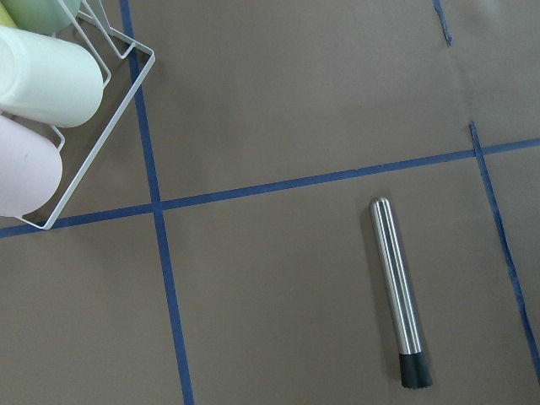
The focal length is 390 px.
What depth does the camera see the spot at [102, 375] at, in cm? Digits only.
39.5
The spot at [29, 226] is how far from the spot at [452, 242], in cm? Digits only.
47.7
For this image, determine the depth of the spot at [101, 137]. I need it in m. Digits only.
0.425
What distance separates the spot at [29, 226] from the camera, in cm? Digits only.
40.7
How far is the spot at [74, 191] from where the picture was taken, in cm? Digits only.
42.0
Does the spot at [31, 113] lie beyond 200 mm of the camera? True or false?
true
